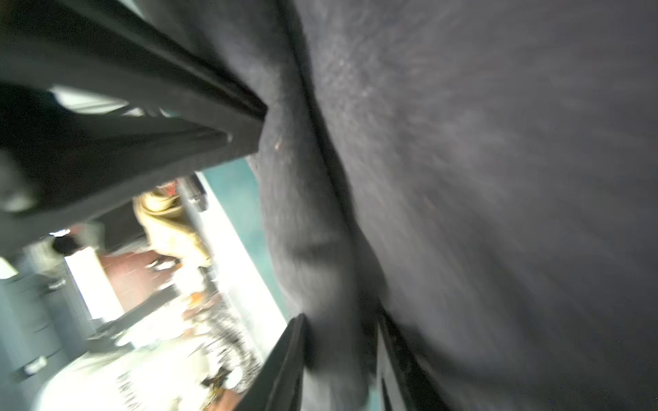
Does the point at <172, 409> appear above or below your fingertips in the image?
below
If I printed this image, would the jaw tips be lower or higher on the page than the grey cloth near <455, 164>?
lower
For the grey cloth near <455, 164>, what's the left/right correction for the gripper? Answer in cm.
2.7 cm to the right
